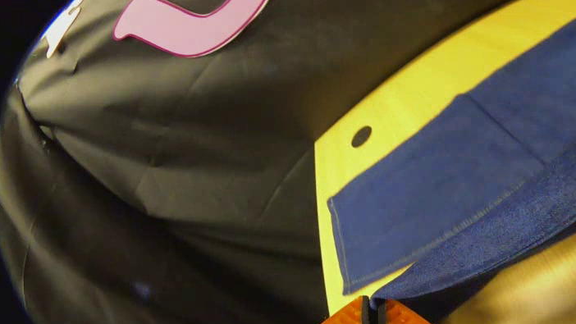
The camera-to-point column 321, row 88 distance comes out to 657 millimeters.
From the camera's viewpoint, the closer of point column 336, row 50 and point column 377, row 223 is point column 377, row 223.
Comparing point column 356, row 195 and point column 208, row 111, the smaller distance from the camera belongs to point column 356, row 195.
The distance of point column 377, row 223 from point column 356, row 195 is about 93 millimeters.
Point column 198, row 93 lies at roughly 644 millimeters from the camera.
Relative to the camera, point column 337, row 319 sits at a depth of 99 millimeters.
